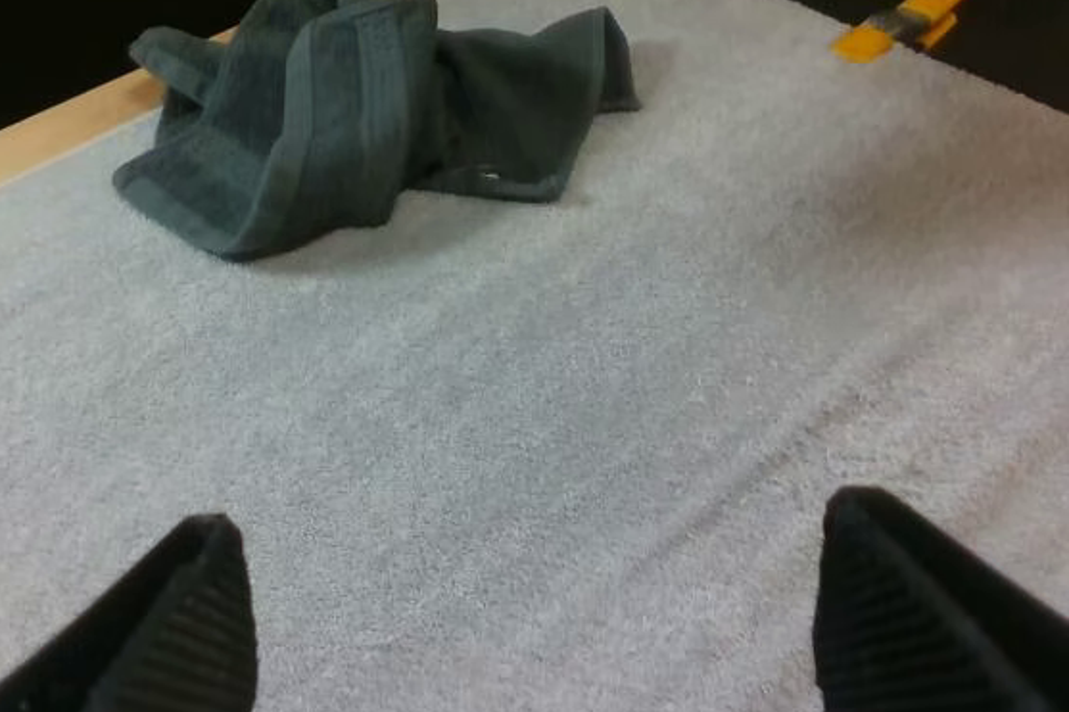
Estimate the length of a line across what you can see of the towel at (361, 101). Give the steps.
Real size ≈ 28.8 cm
Edge pixels: (157, 142), (626, 49)
Apparent size = √((626 − 157)² + (142 − 49)²) = 478 px
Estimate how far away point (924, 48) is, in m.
0.793
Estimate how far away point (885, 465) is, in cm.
50.6
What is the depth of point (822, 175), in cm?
65.4
